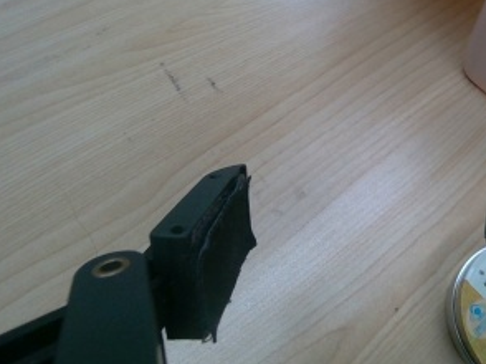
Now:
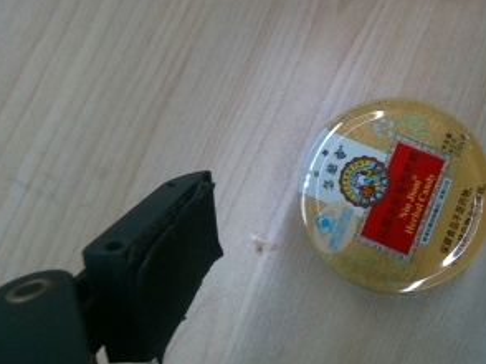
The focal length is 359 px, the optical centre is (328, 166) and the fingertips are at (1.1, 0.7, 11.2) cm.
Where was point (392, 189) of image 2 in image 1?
out of view
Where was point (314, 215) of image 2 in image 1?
[470, 302]
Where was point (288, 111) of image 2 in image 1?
[453, 220]
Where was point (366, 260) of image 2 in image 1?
out of view
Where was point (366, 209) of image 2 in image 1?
out of view
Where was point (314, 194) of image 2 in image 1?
[475, 286]
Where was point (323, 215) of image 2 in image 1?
[477, 305]
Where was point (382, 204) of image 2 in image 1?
out of view
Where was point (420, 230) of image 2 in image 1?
out of view
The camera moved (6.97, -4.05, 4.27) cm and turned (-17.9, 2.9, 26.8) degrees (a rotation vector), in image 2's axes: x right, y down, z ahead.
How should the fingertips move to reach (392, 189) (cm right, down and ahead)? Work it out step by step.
Same point in image 1: out of view, so can't triangulate
Depth by eye ≈ 12.7 cm
Right of the camera = (x - centre x) × depth / focal length = (392 - 328) × 12.7 / 359 = 2.3 cm
Down from the camera = (y - centre y) × depth / focal length = (189 - 166) × 12.7 / 359 = 0.8 cm
From the fingertips = (right, down, depth) - fingertips = (2.3, 0.8, 12.7) - (1.1, 0.7, 11.2) = (1.2, 0.1, 1.5) cm
Between the fingers? maybe
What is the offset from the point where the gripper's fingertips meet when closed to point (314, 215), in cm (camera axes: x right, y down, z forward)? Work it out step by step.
Same point in image 1: (470, 302)
Lens distortion: small
With the camera's turn undone = (470, 302) rotated by (17.9, -2.9, -26.8) degrees = (463, 118)
Parallax in x = 463 - 314 = 149 px
Pixels from centre = 463 - 328 = 135 px
Depth = (focal length × move right - pixels from centre × move ahead) / parallax = (359 × 6.97 - 135 × 4.27) / 149 = (2502.23 - 576.45) / 149 = 1925.78 / 149 = 12.9 cm
Right of the camera = (x - centre x) × depth / focal length = (314 - 328) × 12.9 / 359 = -0.5 cm
Down from the camera = (y - centre y) × depth / focal length = (215 - 166) × 12.9 / 359 = 1.8 cm
From the fingertips = (right, down, depth) - fingertips = (-0.5, 1.8, 12.9) - (1.1, 0.7, 11.2) = (-1.6, 1.1, 1.7) cm
Between the fingers? maybe
